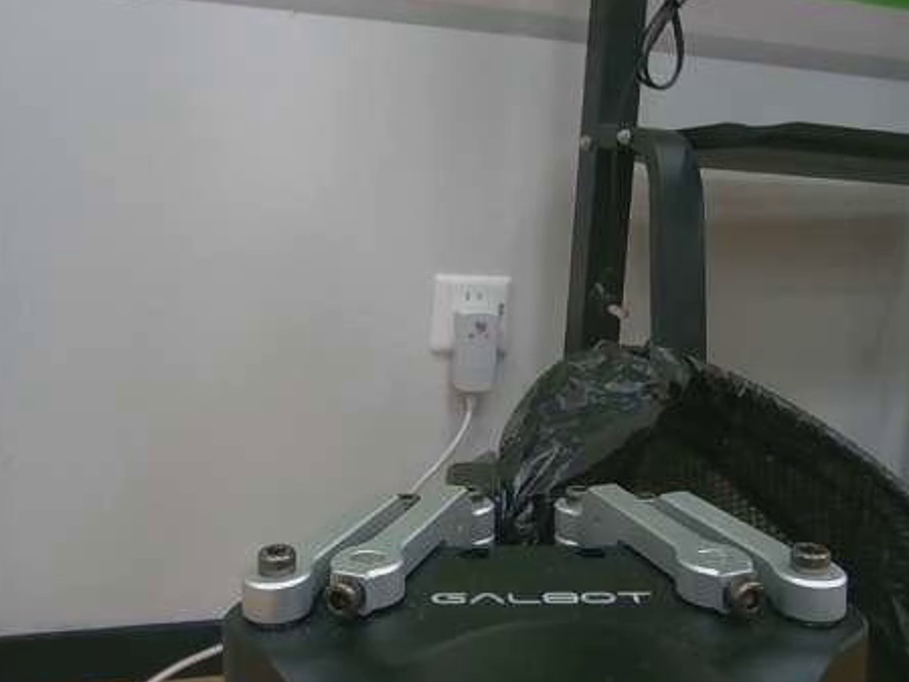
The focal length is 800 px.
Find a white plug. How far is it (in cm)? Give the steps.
Location: (474, 365)
Edge pixels: (473, 394), (477, 311)
Span in pixels = sqrt((477 - 473)**2 + (394 - 311)**2) = 83 px
Physical span ~ 8.8 cm
Depth = focal length * physical span / span in pixels = 800 * 8.8 / 83 = 84.8 cm
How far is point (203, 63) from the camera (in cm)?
76.9
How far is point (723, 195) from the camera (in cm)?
93.3
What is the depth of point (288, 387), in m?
0.83
